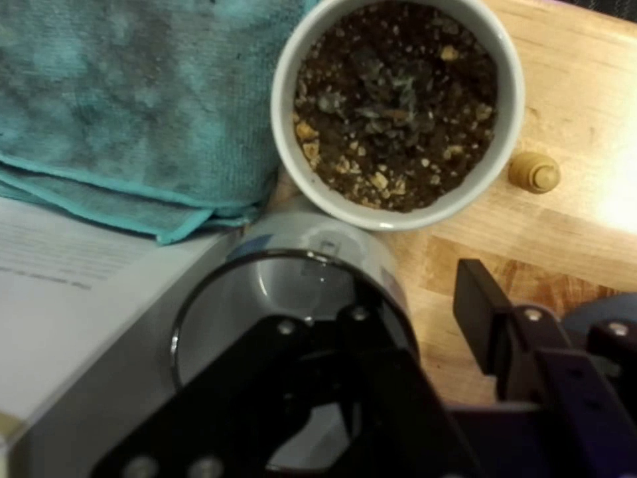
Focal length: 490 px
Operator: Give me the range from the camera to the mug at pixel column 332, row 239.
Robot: Maybe 157 mm.
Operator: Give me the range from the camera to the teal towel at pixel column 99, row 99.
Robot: Maybe 200 mm.
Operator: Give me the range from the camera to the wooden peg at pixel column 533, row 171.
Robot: Maybe 184 mm.
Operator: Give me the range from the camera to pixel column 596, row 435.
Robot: Maybe 76 mm.
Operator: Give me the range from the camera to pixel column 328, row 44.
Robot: Maybe 170 mm.
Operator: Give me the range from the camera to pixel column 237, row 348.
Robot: Maybe 110 mm.
